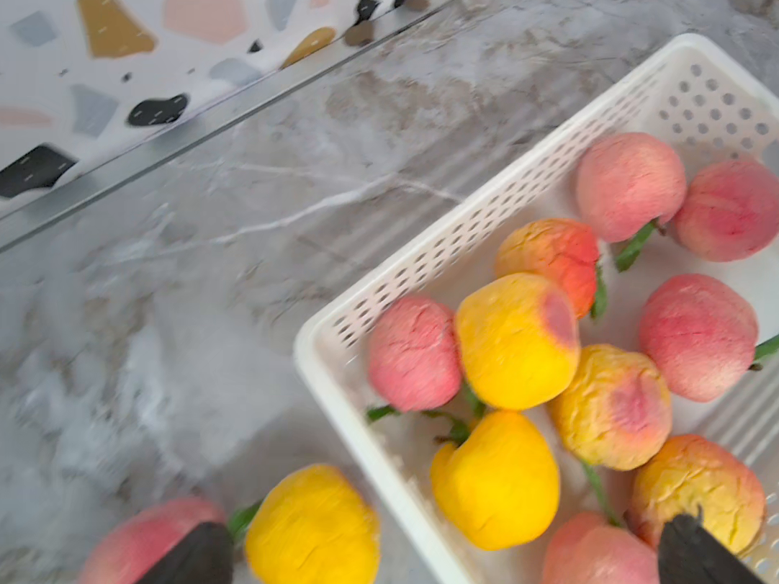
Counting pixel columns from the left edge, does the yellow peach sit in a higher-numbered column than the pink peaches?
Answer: Yes
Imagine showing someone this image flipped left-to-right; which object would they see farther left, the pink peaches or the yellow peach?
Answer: The yellow peach
